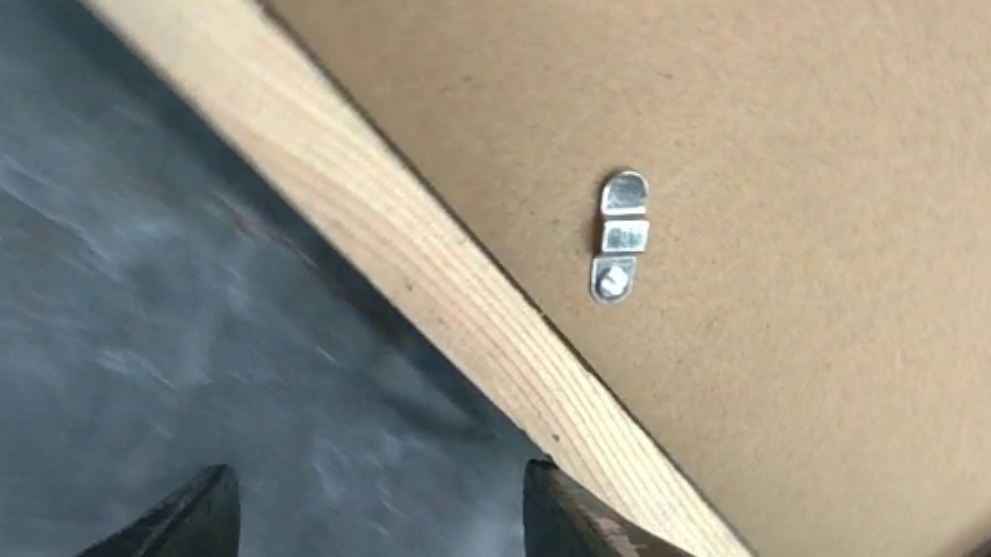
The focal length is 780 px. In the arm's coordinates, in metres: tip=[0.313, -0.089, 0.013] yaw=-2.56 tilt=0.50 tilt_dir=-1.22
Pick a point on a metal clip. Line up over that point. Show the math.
Metal clip: at (622, 198)
Spot straight below the gripper: (374, 464)
Gap right in the picture ≈ 0.040 m
Gap up in the picture ≈ 0.052 m
Picture right, in the arm's axes = (cos(yaw), sin(yaw)) = (cos(-2.56), sin(-2.56)) = (-0.836, -0.549)
Picture up, in the arm's axes = (-sin(yaw), cos(yaw)) = (0.549, -0.836)
Move = gap right × picture right + gap up × picture up = 0.040 × (-0.836, -0.549) + 0.052 × (0.549, -0.836) = (-0.005, -0.065) m
New position = tip + move = (0.313, -0.089) + (-0.005, -0.065) = (0.308, -0.154) m
Distance to move = √((-0.005)² + (-0.065)²) = 0.065 m
Lined up before moving (within 0.02 m)? 0.065 ≥ 0.02, so no
